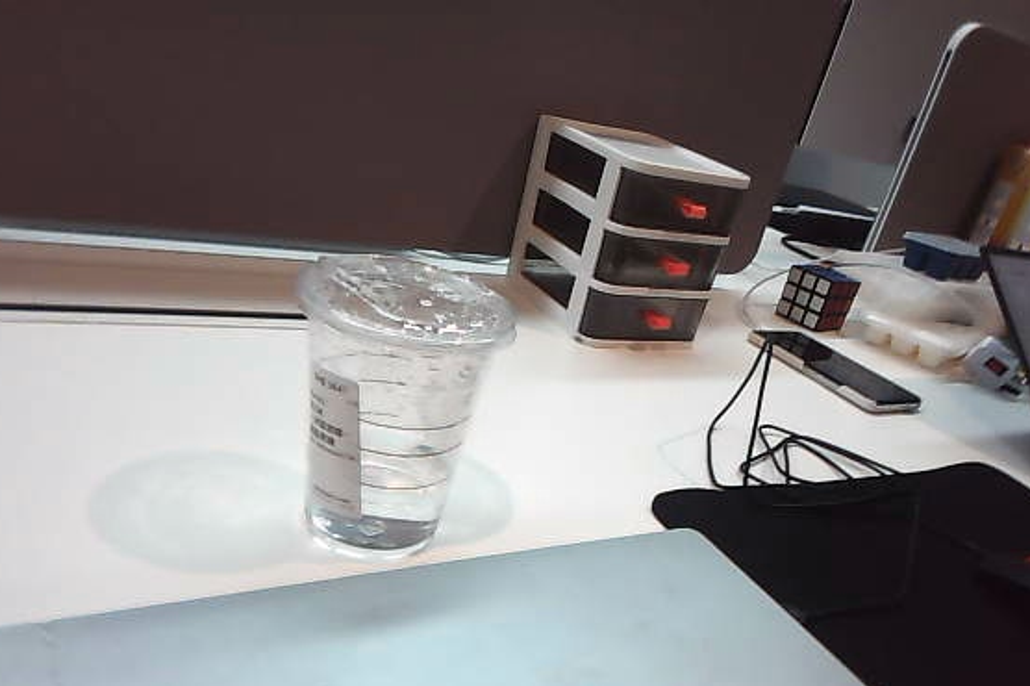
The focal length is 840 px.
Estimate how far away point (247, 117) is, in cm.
65.6
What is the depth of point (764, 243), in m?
1.311
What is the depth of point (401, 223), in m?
0.762
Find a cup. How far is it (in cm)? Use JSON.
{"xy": [406, 334], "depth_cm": 33.1}
